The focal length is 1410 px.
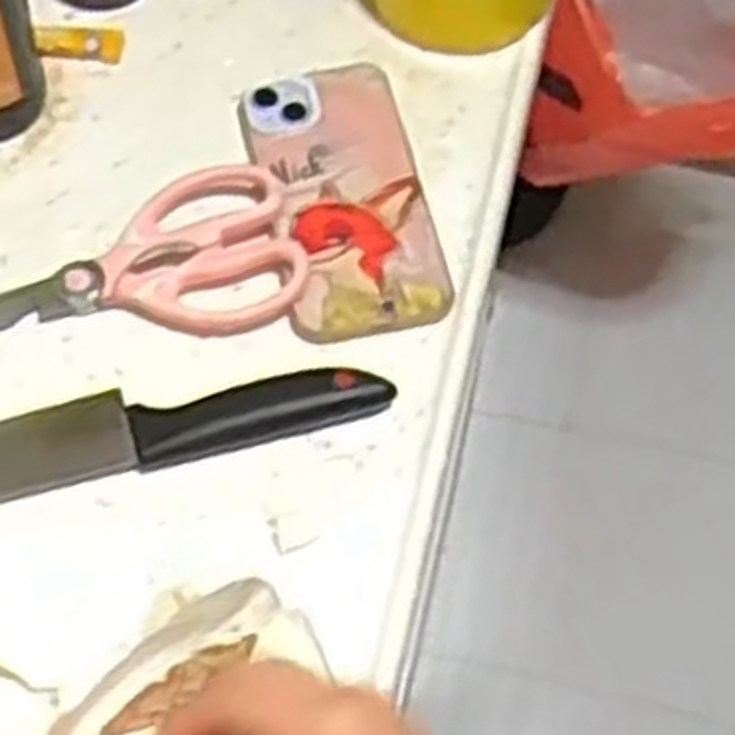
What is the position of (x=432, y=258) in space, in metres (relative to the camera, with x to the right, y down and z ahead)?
(0.031, -0.053, 0.698)

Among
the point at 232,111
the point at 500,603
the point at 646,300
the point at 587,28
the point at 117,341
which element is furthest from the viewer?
the point at 646,300

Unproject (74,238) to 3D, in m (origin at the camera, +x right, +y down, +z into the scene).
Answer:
(-0.148, -0.065, 0.710)

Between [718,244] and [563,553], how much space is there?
448 millimetres

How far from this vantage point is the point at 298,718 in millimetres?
419

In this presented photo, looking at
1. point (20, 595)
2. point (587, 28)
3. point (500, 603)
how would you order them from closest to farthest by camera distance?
point (20, 595)
point (587, 28)
point (500, 603)

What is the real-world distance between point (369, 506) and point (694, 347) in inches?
48.31

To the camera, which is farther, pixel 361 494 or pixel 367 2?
pixel 367 2

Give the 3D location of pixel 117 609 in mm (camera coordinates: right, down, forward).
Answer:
(-109, 106, 607)

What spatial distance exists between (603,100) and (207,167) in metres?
0.604

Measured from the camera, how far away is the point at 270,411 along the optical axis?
0.654 metres

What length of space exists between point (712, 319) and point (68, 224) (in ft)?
4.029

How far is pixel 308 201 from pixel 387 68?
10.4cm

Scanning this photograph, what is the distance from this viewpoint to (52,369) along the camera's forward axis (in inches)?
26.20

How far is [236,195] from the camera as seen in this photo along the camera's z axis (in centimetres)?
71.2

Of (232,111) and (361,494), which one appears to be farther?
(232,111)

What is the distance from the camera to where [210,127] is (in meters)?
0.746

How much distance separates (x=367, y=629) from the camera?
1.978 ft

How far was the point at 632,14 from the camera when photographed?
46.57 inches

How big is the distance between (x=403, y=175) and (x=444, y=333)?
0.303ft

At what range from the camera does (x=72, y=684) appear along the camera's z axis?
583mm

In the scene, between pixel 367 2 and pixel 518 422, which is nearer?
pixel 367 2

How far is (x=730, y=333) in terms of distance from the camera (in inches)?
70.65
